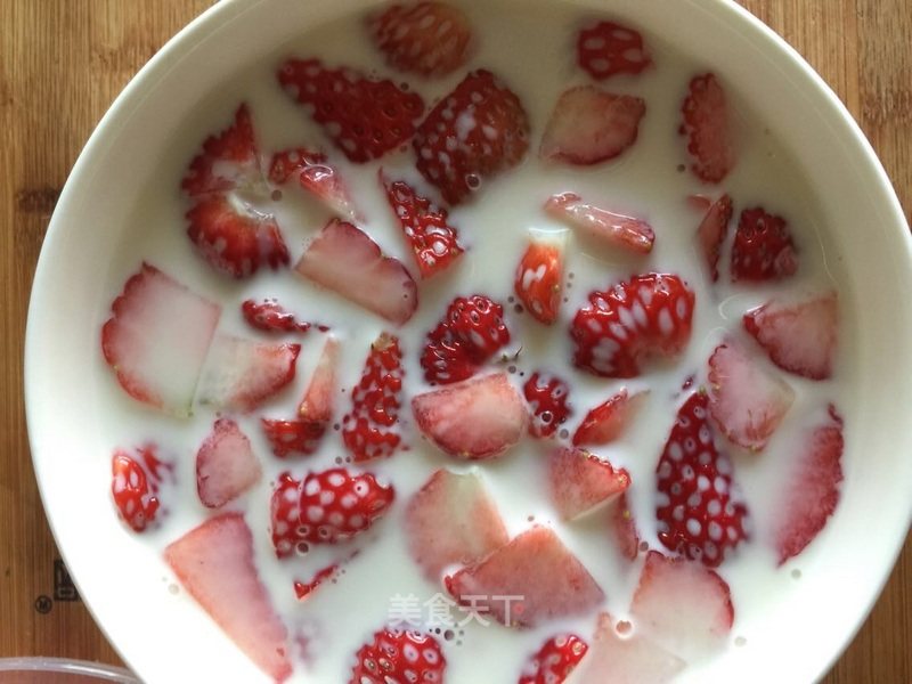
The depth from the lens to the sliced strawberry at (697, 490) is 0.302 m.
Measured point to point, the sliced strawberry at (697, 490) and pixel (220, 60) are 0.111 m apart.
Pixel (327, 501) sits 0.301 m from the camera.
